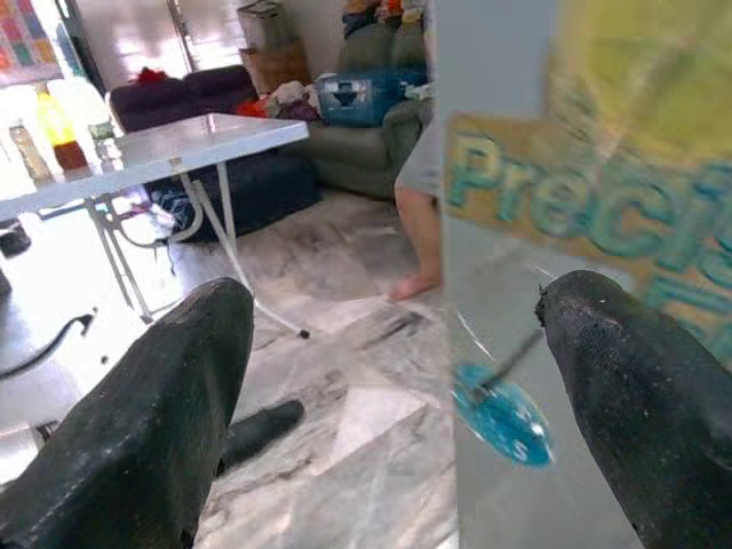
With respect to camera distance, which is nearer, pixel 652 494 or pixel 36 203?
pixel 652 494

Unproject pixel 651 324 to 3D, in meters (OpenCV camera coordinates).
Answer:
(0.044, 0.008, 0.071)

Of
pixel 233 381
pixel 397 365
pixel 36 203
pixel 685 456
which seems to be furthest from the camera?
pixel 397 365

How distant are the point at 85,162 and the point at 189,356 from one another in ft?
4.055

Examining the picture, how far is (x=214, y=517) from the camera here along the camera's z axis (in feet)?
3.371

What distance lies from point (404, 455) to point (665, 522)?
109.3 centimetres

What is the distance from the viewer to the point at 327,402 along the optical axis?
1278 millimetres

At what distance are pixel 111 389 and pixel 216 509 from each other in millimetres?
1157

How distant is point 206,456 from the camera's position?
0.073 meters

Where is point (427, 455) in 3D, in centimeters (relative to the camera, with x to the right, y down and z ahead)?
(13.9, 43.2, 107.1)

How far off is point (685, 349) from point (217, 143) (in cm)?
119.9

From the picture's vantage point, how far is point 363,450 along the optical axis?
1.114 meters

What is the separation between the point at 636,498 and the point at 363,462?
1.099 m

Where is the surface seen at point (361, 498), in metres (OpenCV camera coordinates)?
(-0.011, 0.497, 1.004)

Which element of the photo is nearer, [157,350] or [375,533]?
[157,350]

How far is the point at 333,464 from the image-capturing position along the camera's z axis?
3.584 ft

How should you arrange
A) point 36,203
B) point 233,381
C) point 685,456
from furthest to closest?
point 36,203 > point 233,381 > point 685,456

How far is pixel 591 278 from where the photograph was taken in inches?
3.66

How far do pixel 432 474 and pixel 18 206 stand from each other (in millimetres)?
1000

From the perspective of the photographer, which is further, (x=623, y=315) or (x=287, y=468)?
(x=287, y=468)

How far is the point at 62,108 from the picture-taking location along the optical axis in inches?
41.23

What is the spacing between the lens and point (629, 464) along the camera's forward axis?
70 millimetres

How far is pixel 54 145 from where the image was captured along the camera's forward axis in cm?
103.4
